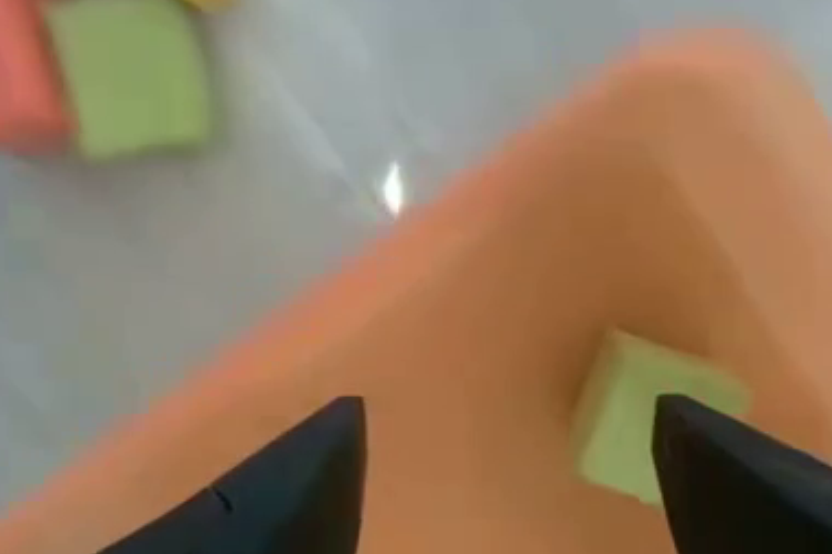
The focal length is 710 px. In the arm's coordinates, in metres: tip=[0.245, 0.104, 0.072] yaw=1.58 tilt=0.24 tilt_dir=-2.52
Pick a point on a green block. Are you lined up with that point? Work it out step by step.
Green block: at (125, 42)
Where the gripper would land: (544, 335)
Gap right in the image ~ -0.102 m
Gap up in the image ~ 0.072 m
Image right, in the arm's axes = (cos(yaw), sin(yaw)) = (cos(1.58), sin(1.58)) = (-0.009, 1.000)
Image up, in the arm's axes = (-sin(yaw), cos(yaw)) = (-1.000, -0.009)
Move = gap right * image right + gap up * image up = -0.102 * (-0.009, 1.000) + 0.072 * (-1.000, -0.009) = (-0.071, -0.103) m
Target = tip + move = (0.245, 0.104) + (-0.071, -0.103) = (0.174, 0.001) m
Length of the move = sqrt((-0.071)**2 + (-0.103)**2) = 0.125 m
Lined up (within 0.02 m)? 0.125 >= 0.02, so no
